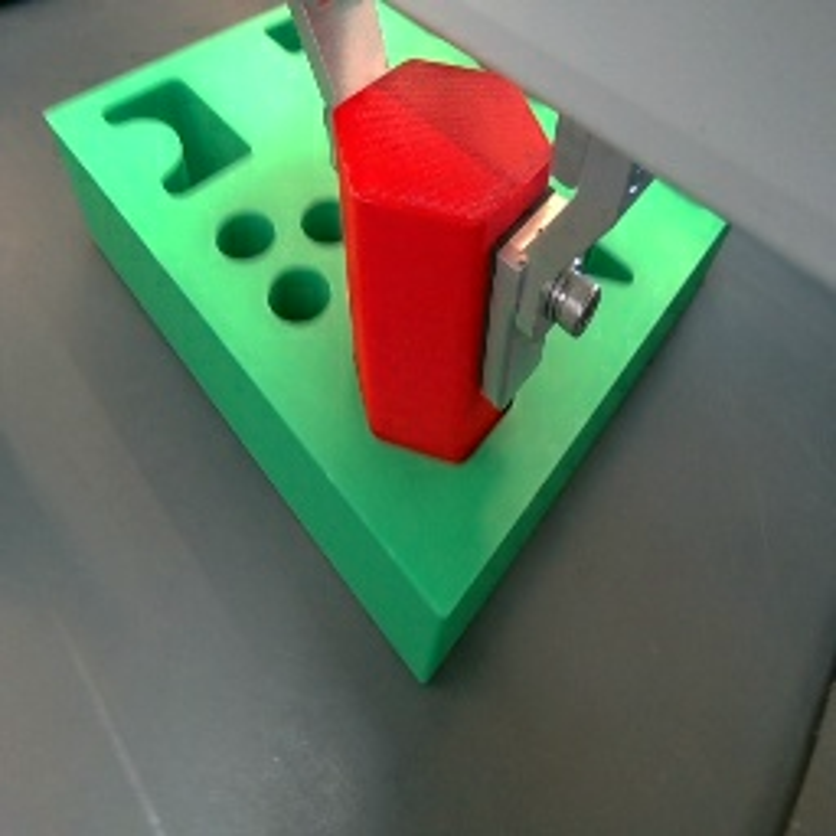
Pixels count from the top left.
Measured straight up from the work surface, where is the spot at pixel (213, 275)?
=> It's 1.9 inches up.
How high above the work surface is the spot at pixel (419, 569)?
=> Its height is 1.9 inches.
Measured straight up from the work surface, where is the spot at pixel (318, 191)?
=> It's 1.9 inches up.
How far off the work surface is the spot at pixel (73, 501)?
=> It's 0.0 inches up.
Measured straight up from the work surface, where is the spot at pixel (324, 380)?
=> It's 1.9 inches up.
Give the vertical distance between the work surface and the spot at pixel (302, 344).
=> It's 1.9 inches up.
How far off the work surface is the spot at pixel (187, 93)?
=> It's 1.8 inches up.
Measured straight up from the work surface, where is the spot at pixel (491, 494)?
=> Its height is 1.9 inches.
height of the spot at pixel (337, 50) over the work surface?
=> Its height is 4.5 inches.
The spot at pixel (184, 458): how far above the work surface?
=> Its height is 0.0 inches.
